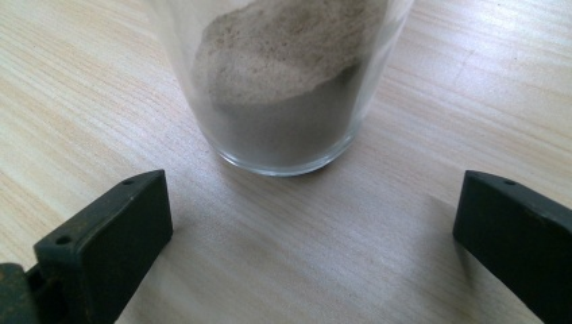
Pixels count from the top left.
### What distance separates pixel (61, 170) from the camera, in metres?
approx. 0.092 m

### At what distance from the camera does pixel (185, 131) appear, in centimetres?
approx. 9.8 cm

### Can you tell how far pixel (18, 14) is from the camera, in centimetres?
approx. 12.8 cm

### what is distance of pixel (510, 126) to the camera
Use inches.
approx. 3.8 in

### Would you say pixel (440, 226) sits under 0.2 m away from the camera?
yep

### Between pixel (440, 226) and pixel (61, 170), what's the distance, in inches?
approx. 4.6 in

